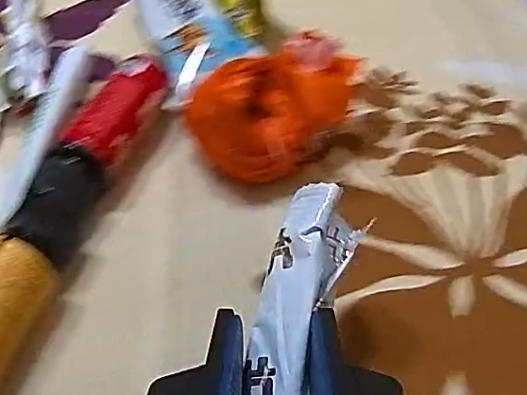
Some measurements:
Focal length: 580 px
the red can at (130, 96) width across (cm): 2.1
distance camera to the red can at (130, 96) (cm): 19.8
